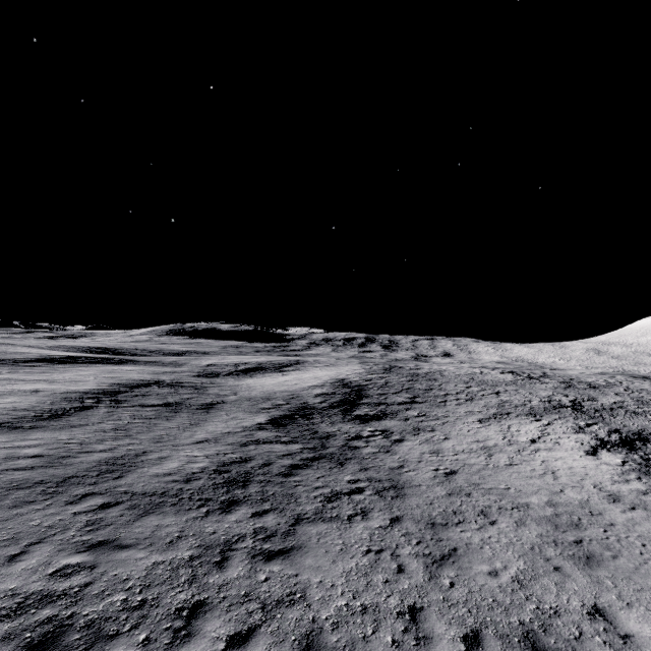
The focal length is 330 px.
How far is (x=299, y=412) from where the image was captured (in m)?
23.2

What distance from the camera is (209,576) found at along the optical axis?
6.74 meters

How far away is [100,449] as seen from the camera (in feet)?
43.3

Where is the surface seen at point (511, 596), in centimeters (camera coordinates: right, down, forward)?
(407, 595, 714)

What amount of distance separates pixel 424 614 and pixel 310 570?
2456 millimetres

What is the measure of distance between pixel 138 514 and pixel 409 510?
8.09 m

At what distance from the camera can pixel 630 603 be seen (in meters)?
7.20

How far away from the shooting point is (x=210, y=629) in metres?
5.53

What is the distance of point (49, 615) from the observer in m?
5.43

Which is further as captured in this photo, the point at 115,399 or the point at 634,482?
the point at 115,399

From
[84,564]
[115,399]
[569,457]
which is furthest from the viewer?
[115,399]

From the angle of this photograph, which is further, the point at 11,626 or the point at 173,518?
the point at 173,518

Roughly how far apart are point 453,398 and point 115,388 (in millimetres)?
28527

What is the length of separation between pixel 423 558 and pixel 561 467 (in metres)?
11.9

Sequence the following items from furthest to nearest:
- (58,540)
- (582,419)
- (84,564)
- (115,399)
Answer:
(582,419)
(115,399)
(58,540)
(84,564)

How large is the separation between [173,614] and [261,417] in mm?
15576

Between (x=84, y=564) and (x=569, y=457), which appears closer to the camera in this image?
(x=84, y=564)

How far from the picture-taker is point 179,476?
11.4 meters

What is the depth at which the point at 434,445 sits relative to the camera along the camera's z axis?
60.1ft

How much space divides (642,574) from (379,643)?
762 centimetres

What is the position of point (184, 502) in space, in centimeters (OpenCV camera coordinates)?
(-417, 525, 962)

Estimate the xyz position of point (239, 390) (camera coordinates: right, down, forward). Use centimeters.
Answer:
(-784, 589, 2967)

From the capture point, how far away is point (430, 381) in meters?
37.6
